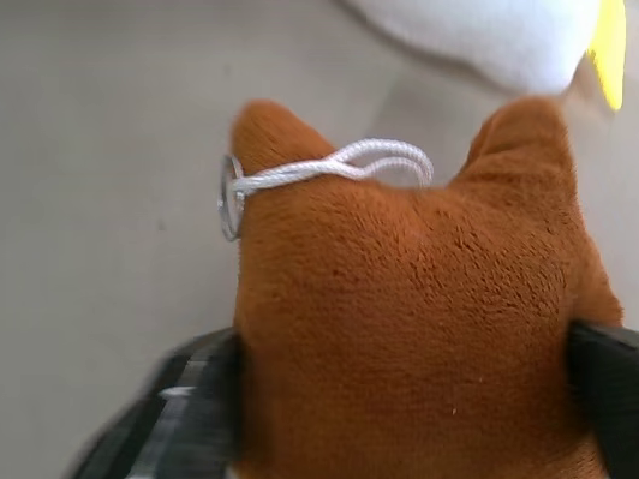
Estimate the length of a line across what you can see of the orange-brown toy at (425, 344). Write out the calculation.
Real size ~ 7.7 cm
Opposite edges: (241, 401), (609, 289)
Size in pixels = sqrt((609 - 241)**2 + (401 - 289)**2) = 385 px
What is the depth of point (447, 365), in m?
0.09
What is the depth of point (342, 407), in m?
0.08
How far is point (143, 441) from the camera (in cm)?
6.3
